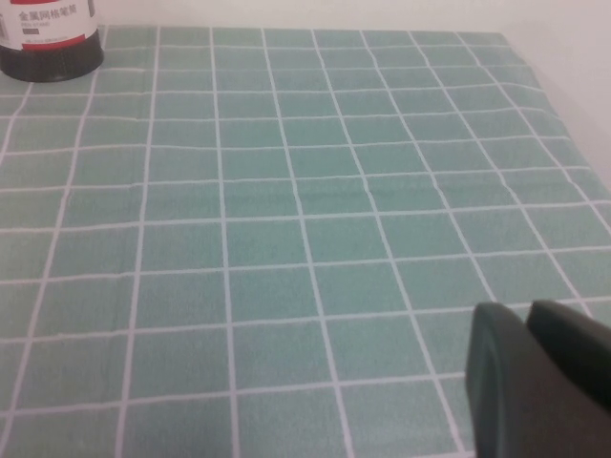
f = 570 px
Does the camera see the spot at (564, 46) from a shorter distance than the spot at (48, 299)? (yes/no)
Answer:
no
I want to know how far the spot at (347, 141) is from the camera.
Answer:
approx. 432 millimeters
Which is more close to camera, the spot at (588, 140) or the spot at (332, 201)?
Answer:
the spot at (332, 201)
Depth order question: does the spot at (576, 290) come after the spot at (595, 385) going away from the camera? (yes/no)
Answer:
yes
